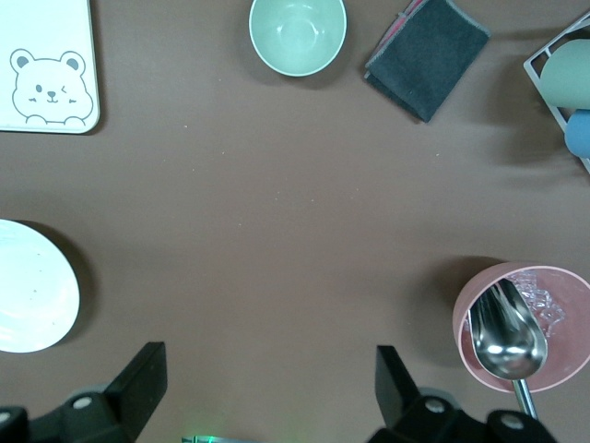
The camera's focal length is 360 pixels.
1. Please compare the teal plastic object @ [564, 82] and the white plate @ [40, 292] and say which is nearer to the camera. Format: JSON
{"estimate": "teal plastic object"}
